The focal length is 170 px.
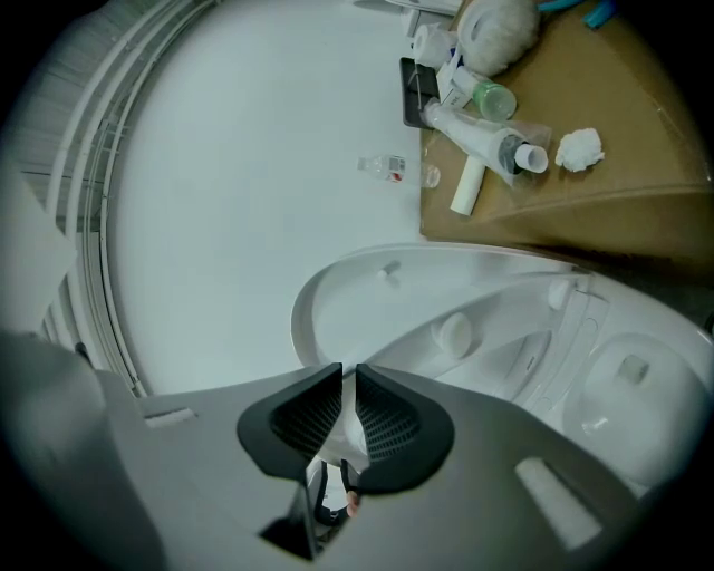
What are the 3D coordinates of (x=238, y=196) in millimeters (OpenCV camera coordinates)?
(-411, -312, 483)

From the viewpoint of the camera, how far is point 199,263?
537 millimetres

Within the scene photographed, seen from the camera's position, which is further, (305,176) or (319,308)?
(305,176)

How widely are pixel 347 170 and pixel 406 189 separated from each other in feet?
0.632

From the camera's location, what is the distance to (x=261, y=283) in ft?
1.800

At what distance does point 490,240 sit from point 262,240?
0.626m

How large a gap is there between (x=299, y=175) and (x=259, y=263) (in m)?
0.322

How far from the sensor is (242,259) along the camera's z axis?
531 mm

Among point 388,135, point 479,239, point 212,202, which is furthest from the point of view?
point 212,202

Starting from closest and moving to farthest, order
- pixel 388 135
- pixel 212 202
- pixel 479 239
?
pixel 479 239 < pixel 388 135 < pixel 212 202

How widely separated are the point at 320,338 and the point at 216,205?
0.618 meters

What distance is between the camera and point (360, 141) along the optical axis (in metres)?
0.436

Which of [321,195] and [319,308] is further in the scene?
[321,195]

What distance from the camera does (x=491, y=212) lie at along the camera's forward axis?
21.2 cm

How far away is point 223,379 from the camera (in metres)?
0.659

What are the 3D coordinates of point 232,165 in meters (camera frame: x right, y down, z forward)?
(-0.445, -0.436, 0.455)

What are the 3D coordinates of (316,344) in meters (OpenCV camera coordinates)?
(-0.084, 0.126, 0.346)

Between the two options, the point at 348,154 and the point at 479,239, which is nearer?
the point at 479,239

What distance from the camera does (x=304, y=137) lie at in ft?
1.434

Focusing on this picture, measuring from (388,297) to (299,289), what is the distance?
0.156 metres

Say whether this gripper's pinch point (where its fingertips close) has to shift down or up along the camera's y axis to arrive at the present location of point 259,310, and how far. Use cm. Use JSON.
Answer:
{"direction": "down", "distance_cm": 4.0}

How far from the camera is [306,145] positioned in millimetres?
444

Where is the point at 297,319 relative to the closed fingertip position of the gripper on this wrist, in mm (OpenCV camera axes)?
(-106, 13, 209)

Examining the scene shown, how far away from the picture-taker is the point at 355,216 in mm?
496

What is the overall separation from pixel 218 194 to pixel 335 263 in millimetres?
598

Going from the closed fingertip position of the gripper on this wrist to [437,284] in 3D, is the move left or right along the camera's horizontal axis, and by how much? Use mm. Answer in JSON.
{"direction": "right", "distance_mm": 147}

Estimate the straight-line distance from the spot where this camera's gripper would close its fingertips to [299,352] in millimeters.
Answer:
266
